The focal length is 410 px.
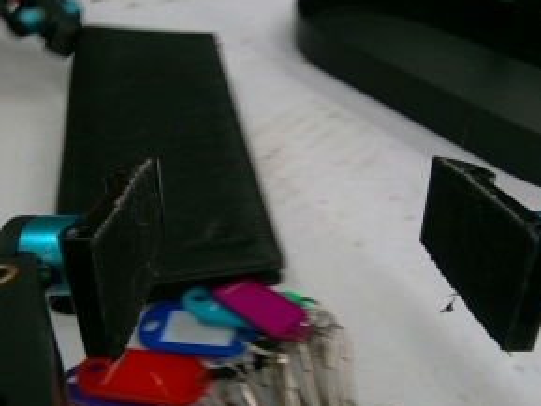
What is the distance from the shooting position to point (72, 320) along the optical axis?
16.6cm

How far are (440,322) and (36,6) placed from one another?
0.289 meters

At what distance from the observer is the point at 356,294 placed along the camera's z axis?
17.8cm

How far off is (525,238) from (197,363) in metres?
0.114

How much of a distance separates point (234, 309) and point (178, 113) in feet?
0.409

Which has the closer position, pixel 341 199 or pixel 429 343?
pixel 429 343

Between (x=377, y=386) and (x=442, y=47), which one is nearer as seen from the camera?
(x=377, y=386)

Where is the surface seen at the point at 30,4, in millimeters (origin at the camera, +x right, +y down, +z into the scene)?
(-149, -124, 250)

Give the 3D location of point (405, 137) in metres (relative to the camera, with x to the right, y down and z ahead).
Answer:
(0.084, -0.041, 0.255)

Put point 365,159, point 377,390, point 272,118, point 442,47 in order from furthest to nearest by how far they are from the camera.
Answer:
point 442,47, point 272,118, point 365,159, point 377,390

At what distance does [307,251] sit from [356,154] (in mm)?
79

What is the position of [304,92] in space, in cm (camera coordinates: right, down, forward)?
(2.4, -7.8, 29.0)

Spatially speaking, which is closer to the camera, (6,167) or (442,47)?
(6,167)

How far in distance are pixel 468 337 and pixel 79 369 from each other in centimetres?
15.0

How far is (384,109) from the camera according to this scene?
27.6 centimetres

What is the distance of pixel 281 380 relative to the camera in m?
0.140

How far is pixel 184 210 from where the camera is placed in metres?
0.184

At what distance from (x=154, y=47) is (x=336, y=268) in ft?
0.608

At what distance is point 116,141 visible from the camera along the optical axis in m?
0.210

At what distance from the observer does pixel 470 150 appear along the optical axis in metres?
0.243

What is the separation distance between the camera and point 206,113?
232mm

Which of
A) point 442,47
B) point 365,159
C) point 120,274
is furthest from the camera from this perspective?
point 442,47

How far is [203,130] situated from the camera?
22.3 cm
